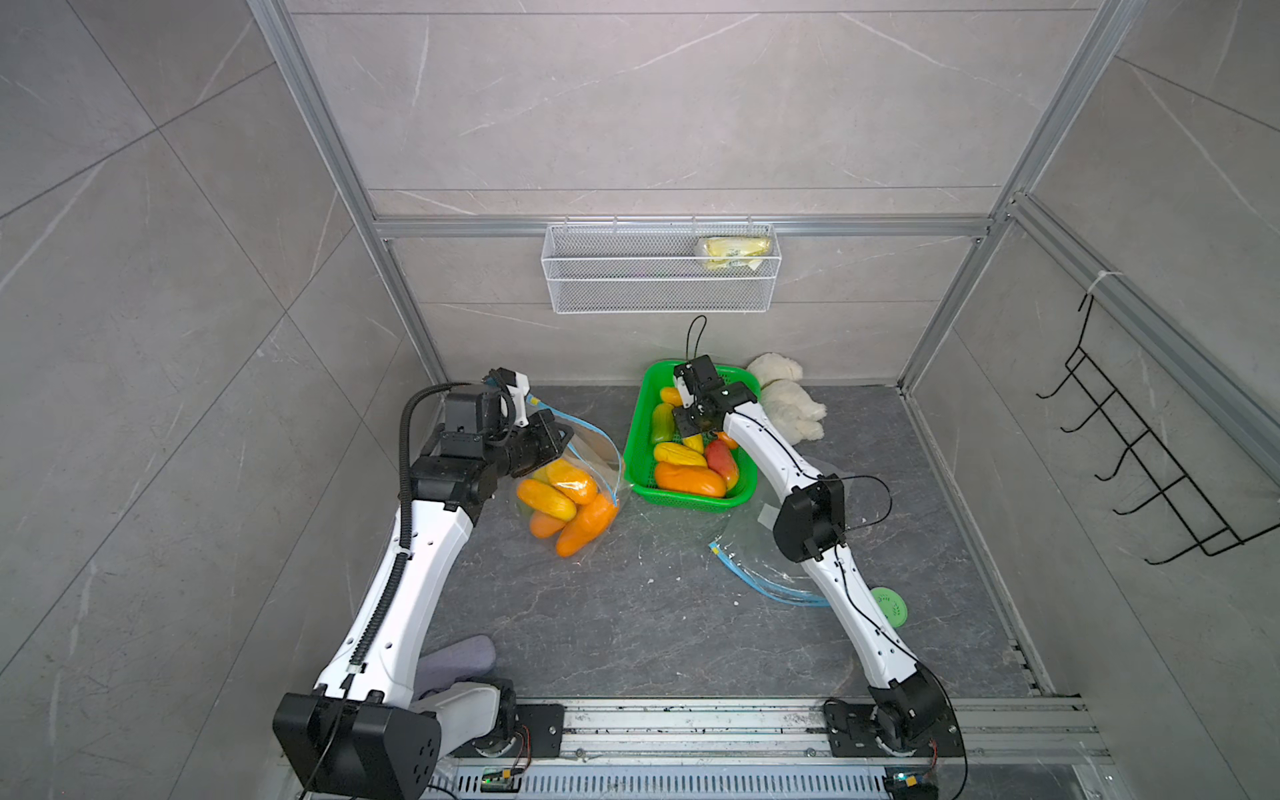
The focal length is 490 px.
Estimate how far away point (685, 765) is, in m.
0.73
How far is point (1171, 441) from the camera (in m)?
0.65
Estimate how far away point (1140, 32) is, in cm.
68.3
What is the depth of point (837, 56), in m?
0.74
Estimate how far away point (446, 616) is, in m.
0.87
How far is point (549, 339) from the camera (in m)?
1.16
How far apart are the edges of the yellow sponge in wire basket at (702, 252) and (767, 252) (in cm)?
11.6
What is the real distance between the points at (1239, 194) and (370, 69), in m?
1.18
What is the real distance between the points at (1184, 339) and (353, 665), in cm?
99.5
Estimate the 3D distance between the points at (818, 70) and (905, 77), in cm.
13.9
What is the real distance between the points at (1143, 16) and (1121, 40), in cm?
2.9
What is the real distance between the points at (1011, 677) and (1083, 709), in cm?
10.8
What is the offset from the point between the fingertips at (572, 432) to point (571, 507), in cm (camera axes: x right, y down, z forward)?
-2.3, 13.7, 12.4
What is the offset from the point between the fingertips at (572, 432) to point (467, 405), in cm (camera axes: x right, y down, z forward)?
-8.3, -3.4, -21.2
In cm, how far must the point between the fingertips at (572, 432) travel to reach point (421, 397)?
23.1
